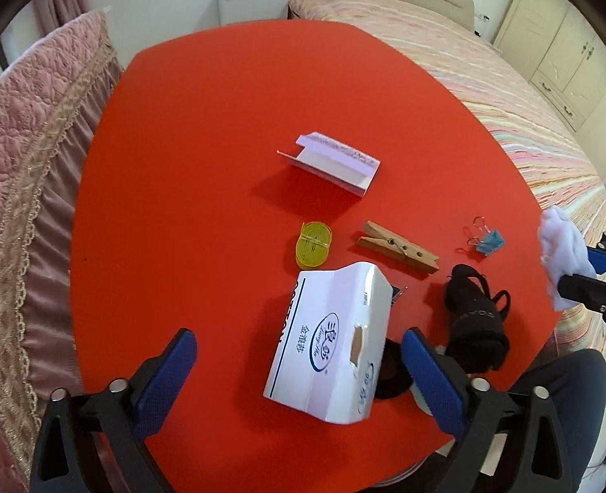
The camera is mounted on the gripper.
Camera-to-spot at x=489, y=138 range, in centimetres? Roughly is fine. Reply in plain English.
Roughly 27 cm from the viewpoint.
Camera-to-spot at x=180, y=355 range, in centimetres? Roughly is fine. Reply in plain English.
Roughly 9 cm from the viewpoint.
Camera-to-spot at x=424, y=142 range, in centimetres? Roughly is fine. Reply in plain English.
Roughly 23 cm from the viewpoint.
Camera-to-spot at x=376, y=132 range, in centimetres? Roughly is fine. Reply in plain English.
Roughly 23 cm from the viewpoint.
Camera-to-spot at x=351, y=404 range, in centimetres? Roughly is fine. Reply in plain English.
Roughly 8 cm from the viewpoint.
